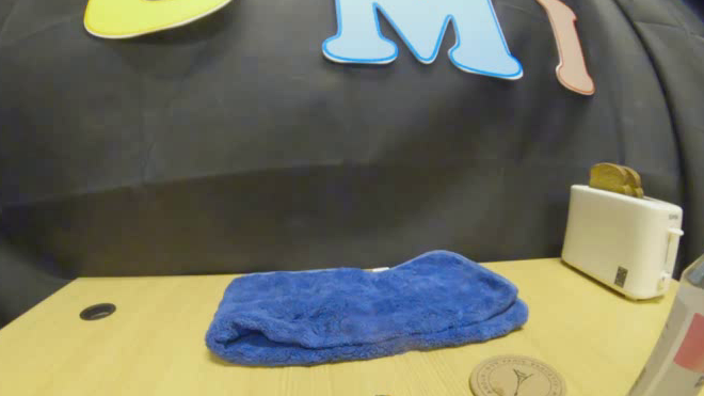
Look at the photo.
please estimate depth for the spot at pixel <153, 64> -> 17.9 inches
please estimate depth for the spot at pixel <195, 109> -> 19.1 inches
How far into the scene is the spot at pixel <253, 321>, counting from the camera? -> 12.0 inches
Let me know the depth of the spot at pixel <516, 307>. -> 13.9 inches
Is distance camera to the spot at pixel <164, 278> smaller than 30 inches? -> yes
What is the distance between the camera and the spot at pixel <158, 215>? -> 19.3 inches
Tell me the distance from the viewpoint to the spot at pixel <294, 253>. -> 21.4 inches
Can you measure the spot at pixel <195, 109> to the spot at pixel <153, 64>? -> 4.9 inches
